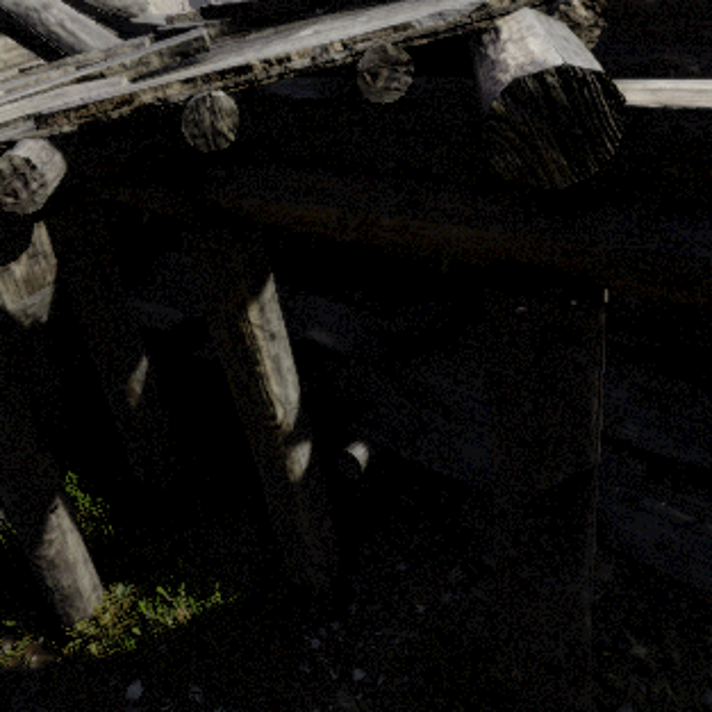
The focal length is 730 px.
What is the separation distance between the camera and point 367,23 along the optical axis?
10.9 feet

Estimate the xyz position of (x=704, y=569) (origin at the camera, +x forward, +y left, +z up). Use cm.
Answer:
(477, -198, -120)

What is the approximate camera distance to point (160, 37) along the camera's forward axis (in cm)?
460

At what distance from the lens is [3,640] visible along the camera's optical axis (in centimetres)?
769

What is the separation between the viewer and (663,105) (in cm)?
270

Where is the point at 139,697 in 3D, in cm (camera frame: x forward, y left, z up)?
(664, 197, -298)

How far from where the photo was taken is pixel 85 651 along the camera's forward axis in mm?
7030

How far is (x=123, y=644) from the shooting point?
7066mm

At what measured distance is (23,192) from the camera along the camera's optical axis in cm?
261

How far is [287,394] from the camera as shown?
5.87m

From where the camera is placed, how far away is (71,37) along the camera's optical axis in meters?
5.02
